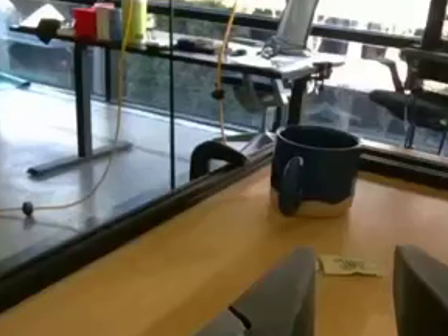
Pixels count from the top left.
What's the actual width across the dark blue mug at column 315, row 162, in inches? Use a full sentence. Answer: The estimated width of the dark blue mug at column 315, row 162 is 3.9 inches.
